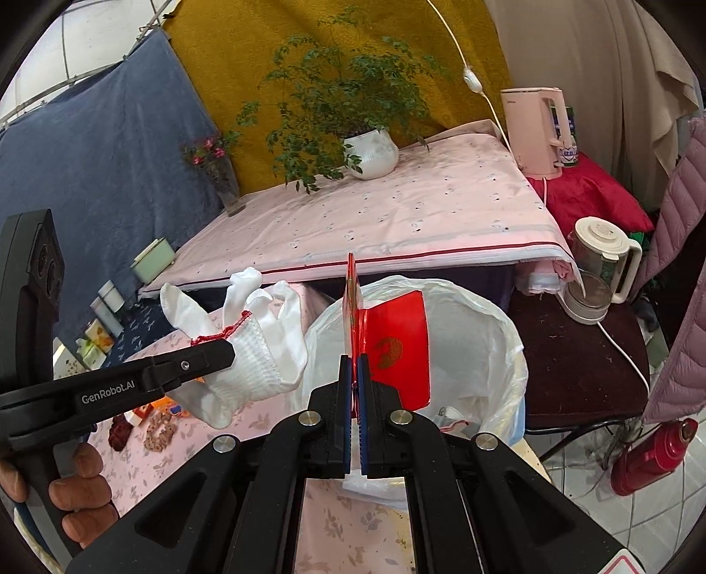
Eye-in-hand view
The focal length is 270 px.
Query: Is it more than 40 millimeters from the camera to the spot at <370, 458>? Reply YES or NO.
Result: YES
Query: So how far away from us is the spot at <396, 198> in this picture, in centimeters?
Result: 56.7 centimeters
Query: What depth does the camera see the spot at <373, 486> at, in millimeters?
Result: 176 millimeters
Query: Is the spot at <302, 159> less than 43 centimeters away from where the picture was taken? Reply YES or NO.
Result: NO
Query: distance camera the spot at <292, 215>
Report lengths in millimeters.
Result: 733 millimeters
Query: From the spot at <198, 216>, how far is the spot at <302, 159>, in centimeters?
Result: 81.8 centimeters
